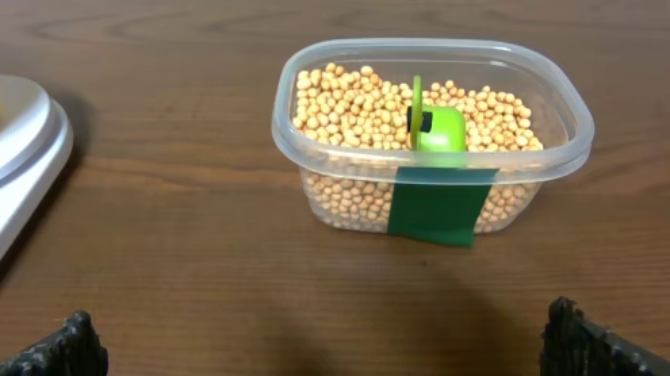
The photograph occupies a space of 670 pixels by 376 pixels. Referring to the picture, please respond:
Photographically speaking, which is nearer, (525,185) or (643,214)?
(525,185)

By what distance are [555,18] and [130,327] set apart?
49.3cm

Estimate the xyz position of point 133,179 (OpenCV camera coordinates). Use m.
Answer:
(-0.138, -0.006, 0.294)

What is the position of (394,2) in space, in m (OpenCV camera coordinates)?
(0.067, -0.211, 0.509)

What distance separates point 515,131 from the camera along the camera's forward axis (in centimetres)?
25.9

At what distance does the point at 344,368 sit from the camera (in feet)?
0.66

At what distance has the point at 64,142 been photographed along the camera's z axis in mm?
292

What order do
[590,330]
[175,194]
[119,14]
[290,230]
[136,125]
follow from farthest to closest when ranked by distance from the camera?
1. [119,14]
2. [136,125]
3. [175,194]
4. [290,230]
5. [590,330]

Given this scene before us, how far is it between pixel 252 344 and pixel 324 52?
17.5 cm

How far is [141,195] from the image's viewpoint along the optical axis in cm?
28.3

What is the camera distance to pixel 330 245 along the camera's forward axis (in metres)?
0.25

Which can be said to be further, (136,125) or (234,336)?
(136,125)

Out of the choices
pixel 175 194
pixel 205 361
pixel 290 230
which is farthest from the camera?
pixel 175 194

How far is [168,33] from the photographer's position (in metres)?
0.46

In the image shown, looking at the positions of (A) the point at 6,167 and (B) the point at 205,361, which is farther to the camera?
(A) the point at 6,167

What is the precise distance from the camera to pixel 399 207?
0.23m

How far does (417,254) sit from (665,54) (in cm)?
34.2

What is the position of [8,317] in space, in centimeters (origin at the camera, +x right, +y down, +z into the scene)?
(-17.1, 6.8, 21.8)

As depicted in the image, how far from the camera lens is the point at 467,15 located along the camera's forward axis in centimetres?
48.2

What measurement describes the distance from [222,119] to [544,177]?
0.776 feet

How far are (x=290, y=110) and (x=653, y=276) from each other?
21.1 centimetres

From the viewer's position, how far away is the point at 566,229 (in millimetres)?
263

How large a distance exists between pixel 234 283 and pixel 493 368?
0.443ft
